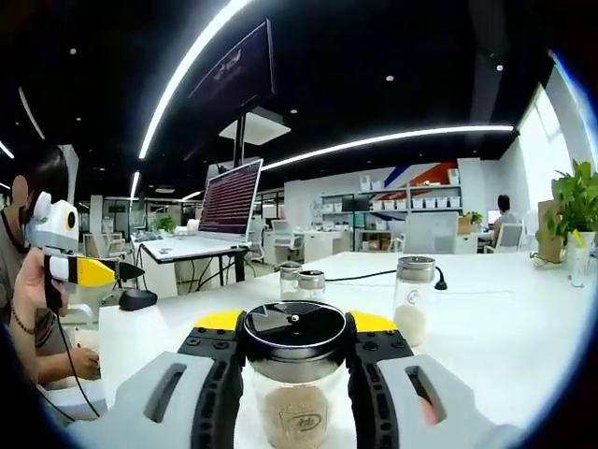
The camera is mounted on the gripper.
Depth to the black-and-chrome round lid at (293, 374), please. Measure in millimetres. Digits only.
Answer: 72
how far the point at (288, 190) from the black-and-chrome round lid at (293, 374)
Measure in millimetres. Digits only.
Answer: 5769
How far is the point at (164, 292) from me, looking through this camera? Measure in millimetres. Digits only.
Answer: 1496
Quick one: depth of the point at (295, 270)? Measure in millimetres. Digits only.
Answer: 366
Which one's nearer, the point at (258, 343) or the point at (407, 211)?
Answer: point at (258, 343)
I want to know how far the point at (252, 316) is from the camera. Measure in millimetres. Digits only.
Answer: 93
